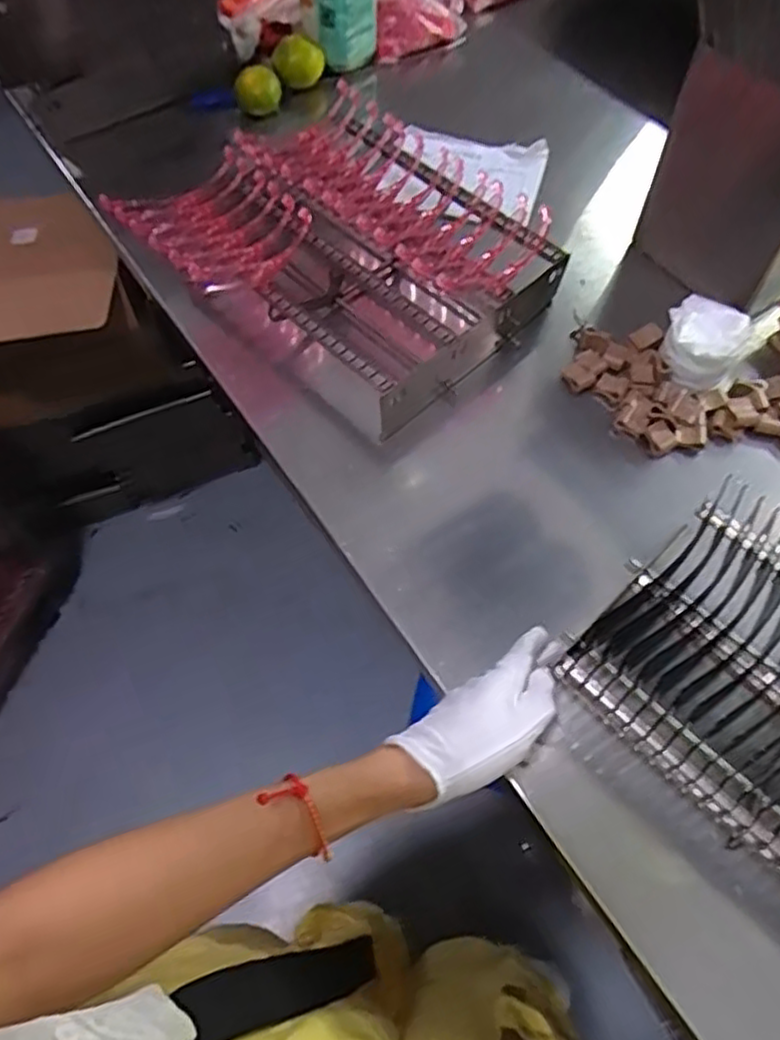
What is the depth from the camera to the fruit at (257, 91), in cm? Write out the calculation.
Opposite edges: (258, 64), (258, 118)
Real size across the line of sight ≈ 6.6 cm
Size in the image = 118 − 64 = 54 px
Focal length ≈ 700 px
Distance = focal length × real size ÷ size in the image = 700 × 6.6 ÷ 54 = 85.6 cm
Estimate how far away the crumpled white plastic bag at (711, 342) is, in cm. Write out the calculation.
Opposite edges: (717, 302), (685, 387)
Real size across the line of sight ≈ 8.2 cm
Size in the image = √((717 − 685)² + (387 − 302)²) = 91 px
Distance = focal length × real size ÷ size in the image = 700 × 8.2 ÷ 91 = 63.1 cm
